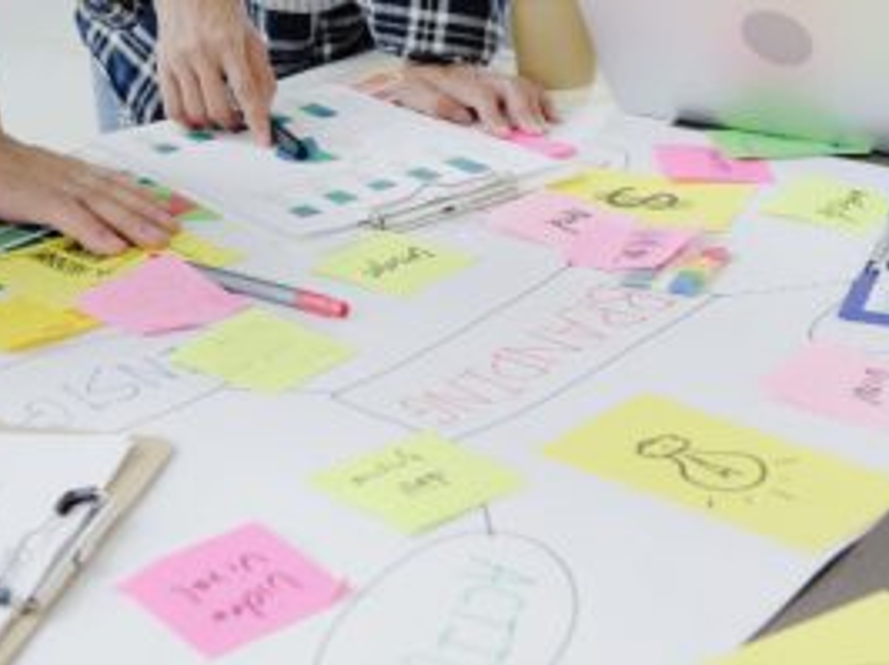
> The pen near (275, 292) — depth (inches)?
45.0
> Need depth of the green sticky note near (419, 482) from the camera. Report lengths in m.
0.975
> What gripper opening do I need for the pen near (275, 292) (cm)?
0.9
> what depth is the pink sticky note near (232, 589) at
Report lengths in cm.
90.9
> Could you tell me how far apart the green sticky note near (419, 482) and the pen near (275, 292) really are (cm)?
20.7
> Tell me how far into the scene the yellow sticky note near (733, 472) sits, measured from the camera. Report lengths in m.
0.986
